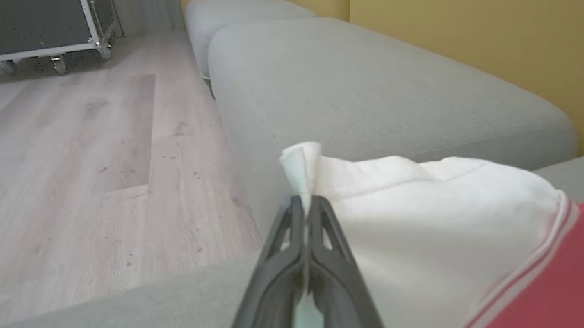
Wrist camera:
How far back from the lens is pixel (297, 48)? approximately 90.1cm
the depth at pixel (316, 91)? approximately 64.1cm
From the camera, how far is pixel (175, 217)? approximately 91.3cm
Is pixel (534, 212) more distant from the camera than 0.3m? no
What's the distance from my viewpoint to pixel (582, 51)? approximately 59.9cm
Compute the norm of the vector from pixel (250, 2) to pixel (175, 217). approximately 143.2cm
